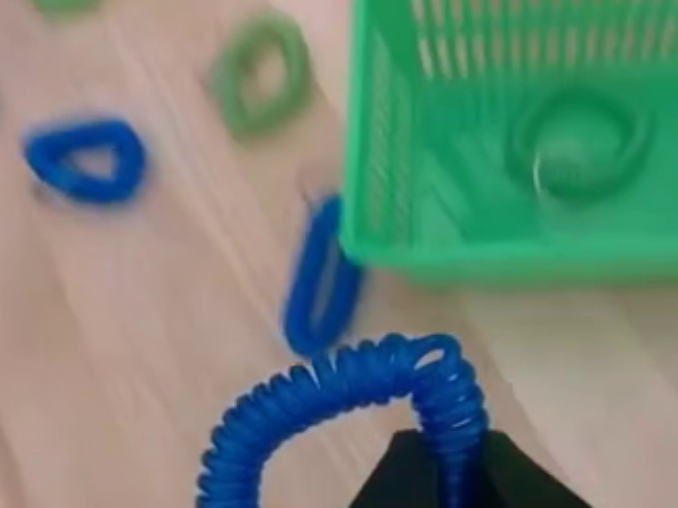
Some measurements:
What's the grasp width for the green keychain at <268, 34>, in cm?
around 4.5 cm
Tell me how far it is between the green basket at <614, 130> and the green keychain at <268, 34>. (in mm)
around 158 mm
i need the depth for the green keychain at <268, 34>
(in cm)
around 30.3 cm
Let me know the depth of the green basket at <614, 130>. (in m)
around 0.260 m
